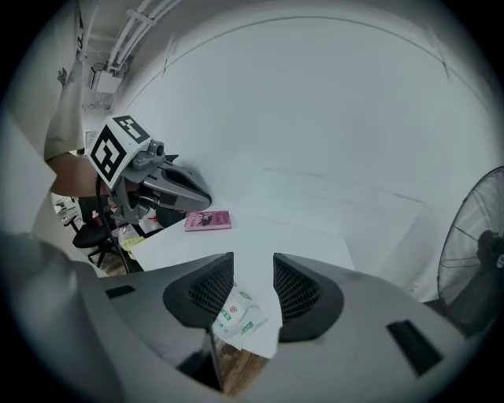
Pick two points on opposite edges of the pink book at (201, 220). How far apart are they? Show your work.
Physical size ≈ 26.0 cm
Opposite edges: (185, 222), (230, 219)
Apparent size = √((230 − 185)² + (222 − 219)²) = 45 px
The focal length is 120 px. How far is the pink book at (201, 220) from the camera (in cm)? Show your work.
Depth = focal length × physical size / apparent size = 120 × 26.0 / 45 = 69.3 cm
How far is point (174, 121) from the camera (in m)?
0.872
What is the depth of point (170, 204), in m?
0.161
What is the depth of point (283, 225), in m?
0.713
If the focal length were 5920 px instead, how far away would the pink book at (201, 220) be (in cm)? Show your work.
Depth = focal length × physical size / apparent size = 5920 × 26.0 / 45 = 3420.4 cm
